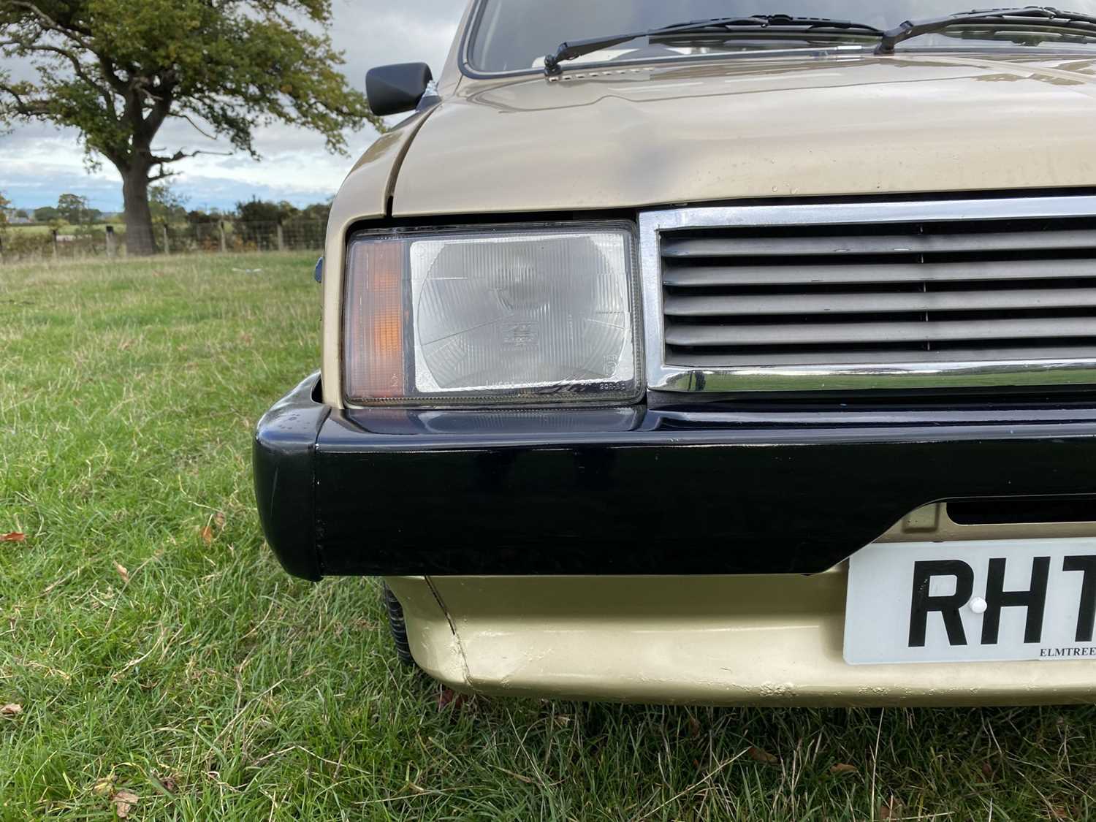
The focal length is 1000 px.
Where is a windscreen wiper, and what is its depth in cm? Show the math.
Position in the image: (716, 31)
Endpoints: (545, 57), (880, 31)
Size in the image = sqrt((880 - 545)**2 + (57 - 31)**2) = 336 px
Physical size ~ 50.0 cm
Depth = focal length * physical size / size in the image = 1000 * 50.0 / 336 = 148.8 cm
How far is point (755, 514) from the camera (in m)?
0.98
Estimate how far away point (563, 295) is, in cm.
107.8
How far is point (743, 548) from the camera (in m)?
1.00
